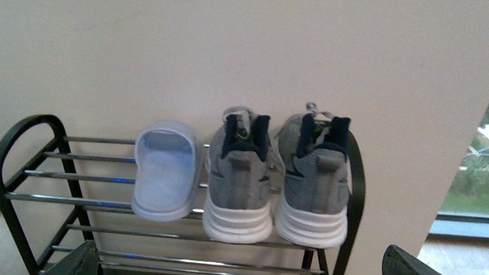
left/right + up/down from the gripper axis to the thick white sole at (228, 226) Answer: right 0.8 centimetres and down 16.6 centimetres
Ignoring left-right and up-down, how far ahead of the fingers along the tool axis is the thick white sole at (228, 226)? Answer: 22.3 centimetres
